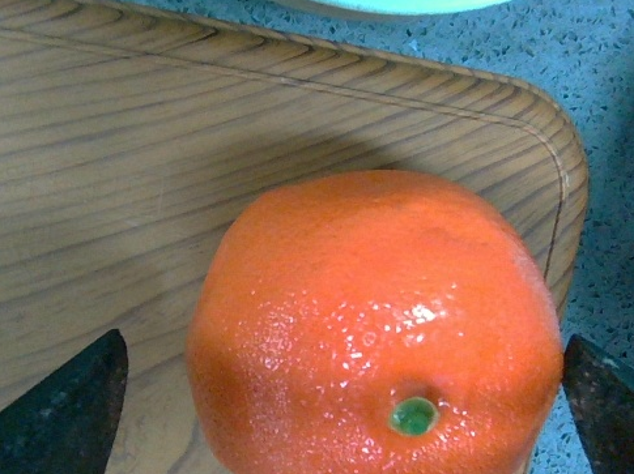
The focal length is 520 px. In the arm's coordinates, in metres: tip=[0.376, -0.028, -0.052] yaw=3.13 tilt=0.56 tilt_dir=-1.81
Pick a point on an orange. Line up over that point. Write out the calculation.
Orange: pixel (374, 344)
Where the gripper would land: (343, 351)
Offset right in the image ≈ 0.000 m
Offset up in the image ≈ 0.005 m
Image right, in the arm's axes = (cos(yaw), sin(yaw)) = (cos(3.13), sin(3.13)) = (-1.000, 0.012)
Image up, in the arm's axes = (-sin(yaw), cos(yaw)) = (-0.012, -1.000)
Move = offset right × image right + offset up × image up = 0.000 × (-1.000, 0.012) + 0.005 × (-0.012, -1.000) = (0.000, -0.005) m
New position = tip + move = (0.376, -0.028) + (0.000, -0.005) = (0.376, -0.033) m
Length of the move = √(0.000² + (-0.005)²) = 0.005 m
Lined up before moving (within 0.02 m)? 0.005 < 0.02, so yes
